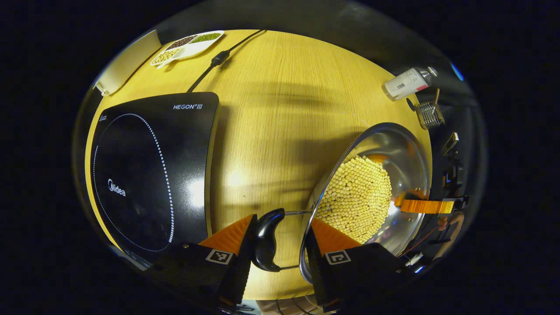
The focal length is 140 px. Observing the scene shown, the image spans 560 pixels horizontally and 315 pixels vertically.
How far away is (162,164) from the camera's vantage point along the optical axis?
9.6 centimetres

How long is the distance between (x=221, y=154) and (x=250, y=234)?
0.102 meters

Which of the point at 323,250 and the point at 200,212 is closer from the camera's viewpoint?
the point at 323,250

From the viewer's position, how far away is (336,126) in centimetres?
18.3

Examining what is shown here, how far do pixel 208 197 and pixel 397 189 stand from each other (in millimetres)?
312

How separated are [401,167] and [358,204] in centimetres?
12.2

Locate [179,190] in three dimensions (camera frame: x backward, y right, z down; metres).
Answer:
(-0.099, -0.091, 0.029)

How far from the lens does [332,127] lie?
18.1 centimetres

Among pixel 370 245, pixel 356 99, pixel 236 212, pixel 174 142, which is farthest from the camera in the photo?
pixel 356 99

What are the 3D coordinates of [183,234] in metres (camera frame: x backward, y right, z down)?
(-0.095, -0.098, 0.083)

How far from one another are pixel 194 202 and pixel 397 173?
1.035ft

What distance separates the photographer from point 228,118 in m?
0.155

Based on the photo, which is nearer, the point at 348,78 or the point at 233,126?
the point at 233,126

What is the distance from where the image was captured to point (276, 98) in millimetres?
169

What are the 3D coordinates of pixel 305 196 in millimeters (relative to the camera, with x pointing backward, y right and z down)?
(-165, 29, 49)

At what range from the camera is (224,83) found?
15.7cm

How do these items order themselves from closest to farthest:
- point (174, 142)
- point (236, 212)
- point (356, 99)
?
point (174, 142)
point (236, 212)
point (356, 99)

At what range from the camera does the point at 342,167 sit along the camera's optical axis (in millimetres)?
190

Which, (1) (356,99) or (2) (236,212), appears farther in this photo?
(1) (356,99)

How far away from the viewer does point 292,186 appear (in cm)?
16.3

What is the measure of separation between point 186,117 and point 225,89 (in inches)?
3.34

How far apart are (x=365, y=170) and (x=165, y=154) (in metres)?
0.266

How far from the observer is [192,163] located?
0.103 m
